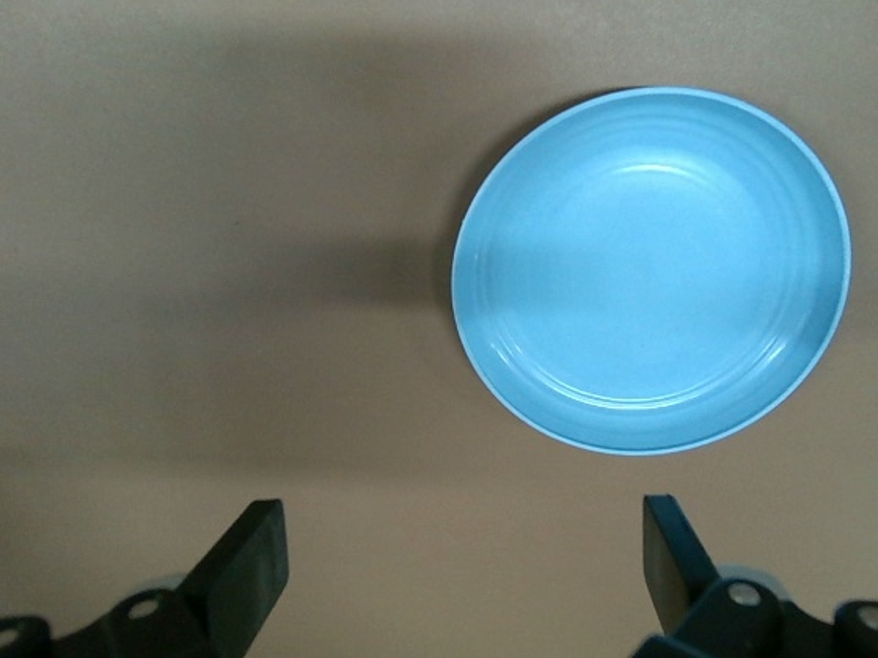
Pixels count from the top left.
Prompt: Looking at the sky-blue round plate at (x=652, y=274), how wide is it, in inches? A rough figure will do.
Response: Around 8 inches across.

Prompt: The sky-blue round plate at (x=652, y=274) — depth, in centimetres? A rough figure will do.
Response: That's 32 centimetres.

